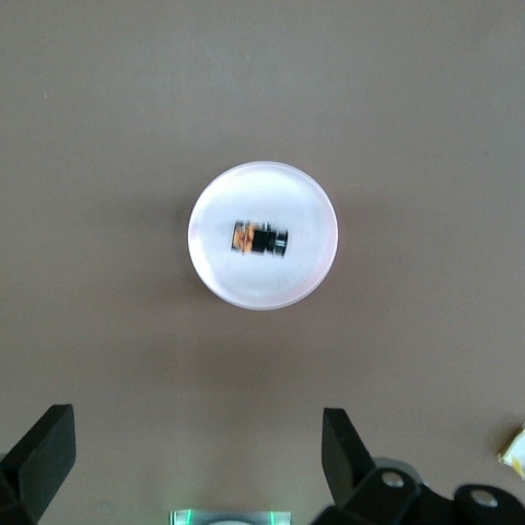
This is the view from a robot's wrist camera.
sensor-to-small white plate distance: 51.6cm
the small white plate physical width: 18.5cm
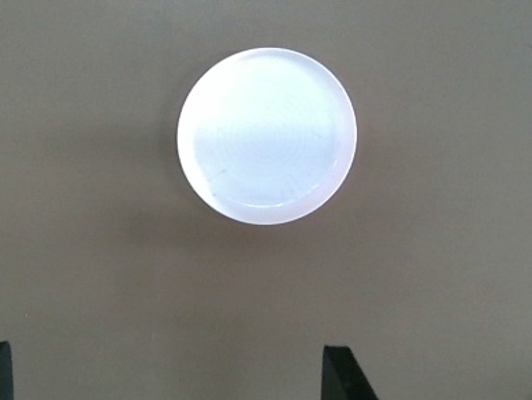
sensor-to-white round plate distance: 55.5cm
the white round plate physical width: 18.4cm
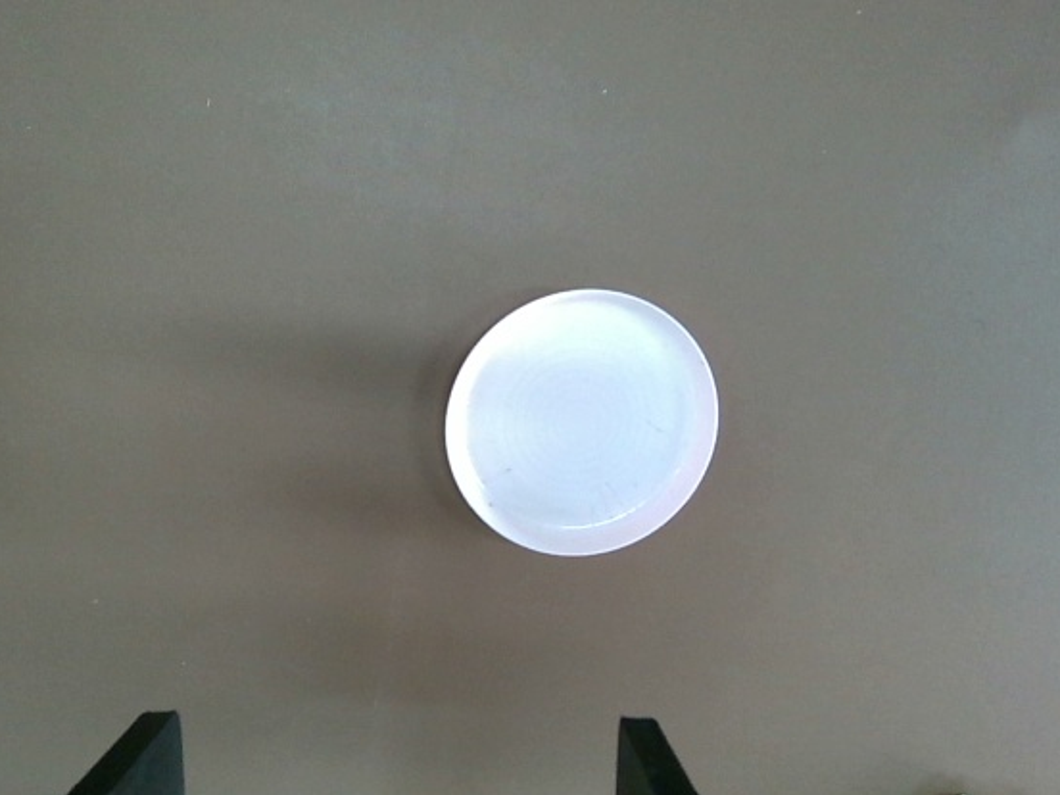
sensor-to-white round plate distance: 50.7cm
